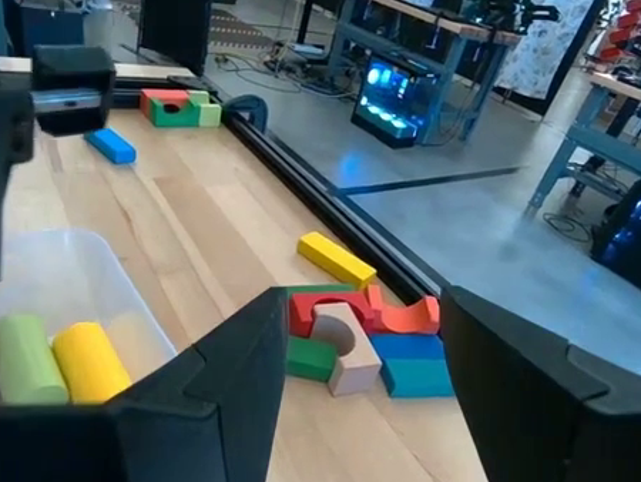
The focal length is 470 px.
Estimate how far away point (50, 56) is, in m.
0.211
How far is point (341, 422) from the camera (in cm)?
30.7
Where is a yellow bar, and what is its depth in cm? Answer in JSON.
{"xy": [94, 372], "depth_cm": 25.6}
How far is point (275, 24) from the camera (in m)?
4.797
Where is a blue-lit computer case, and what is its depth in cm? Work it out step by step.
Location: (398, 81)
Edges: (360, 91), (426, 111)
Size in the image = sqrt((426 - 360)^2 + (111 - 91)^2) = 69 px
True size: about 55.2 cm
Depth = focal length * true size / size in the image = 470 * 55.2 / 69 = 376.0 cm
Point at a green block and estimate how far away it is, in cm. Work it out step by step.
Location: (309, 352)
Edges: (306, 378), (314, 340)
Size in the image = sqrt((314 - 306)^2 + (378 - 340)^2) = 39 px
True size: about 2.7 cm
Depth = focal length * true size / size in the image = 470 * 2.7 / 39 = 32.5 cm
